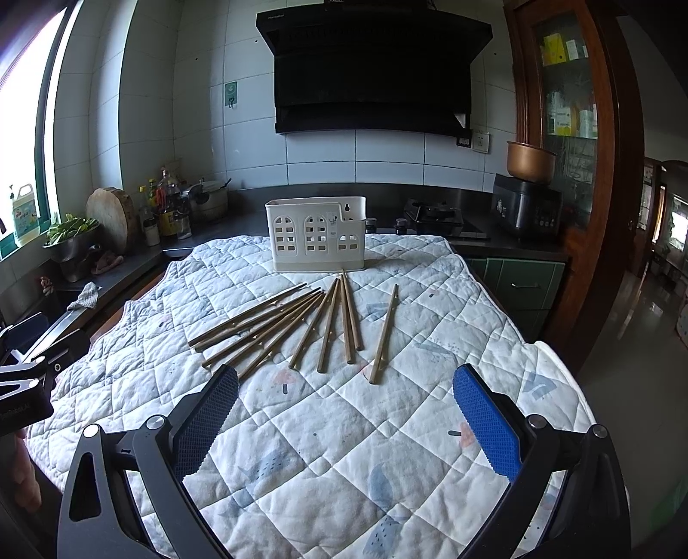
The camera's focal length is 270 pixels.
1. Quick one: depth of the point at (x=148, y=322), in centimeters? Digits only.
38.2
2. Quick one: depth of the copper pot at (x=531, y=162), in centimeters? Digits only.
71.1
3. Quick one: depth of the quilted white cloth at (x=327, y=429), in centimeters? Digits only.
23.1
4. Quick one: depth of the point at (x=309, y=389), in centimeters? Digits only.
27.8
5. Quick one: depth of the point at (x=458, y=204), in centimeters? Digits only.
118.0
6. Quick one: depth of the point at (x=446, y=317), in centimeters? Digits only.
39.4
